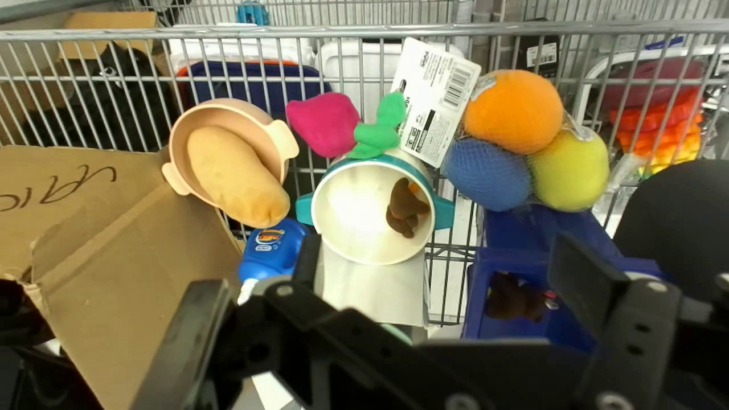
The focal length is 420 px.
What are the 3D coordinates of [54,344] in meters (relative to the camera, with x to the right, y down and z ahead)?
(-0.260, 0.119, 0.353)

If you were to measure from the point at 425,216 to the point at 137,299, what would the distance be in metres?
0.30

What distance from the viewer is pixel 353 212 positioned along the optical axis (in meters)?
0.47

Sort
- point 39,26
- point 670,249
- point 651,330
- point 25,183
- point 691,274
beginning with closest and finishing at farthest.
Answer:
point 651,330, point 691,274, point 670,249, point 25,183, point 39,26

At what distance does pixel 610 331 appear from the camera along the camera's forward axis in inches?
3.57

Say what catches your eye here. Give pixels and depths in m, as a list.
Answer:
- brown doll [509, 299]: 0.477 m
- peach pot [251, 122]: 0.412 m
- blue ball [488, 174]: 0.369 m
- magenta toy beet [324, 124]: 0.398 m
- orange ball [515, 111]: 0.343 m
- toy baguette [233, 174]: 0.399 m

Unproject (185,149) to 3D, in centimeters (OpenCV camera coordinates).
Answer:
(-18.6, -5.8, 43.7)

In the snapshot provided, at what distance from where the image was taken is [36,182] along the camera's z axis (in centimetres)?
43.7

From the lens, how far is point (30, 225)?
1.217 ft

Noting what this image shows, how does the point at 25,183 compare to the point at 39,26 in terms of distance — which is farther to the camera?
the point at 39,26

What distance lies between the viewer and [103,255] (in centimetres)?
37.3

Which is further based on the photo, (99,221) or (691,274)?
(99,221)

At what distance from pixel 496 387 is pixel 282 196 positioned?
0.34 meters

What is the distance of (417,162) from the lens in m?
0.42

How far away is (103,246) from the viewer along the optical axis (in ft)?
1.23

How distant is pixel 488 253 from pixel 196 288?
0.27 meters

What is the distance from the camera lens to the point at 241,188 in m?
0.39

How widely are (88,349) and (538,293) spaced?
0.45 m
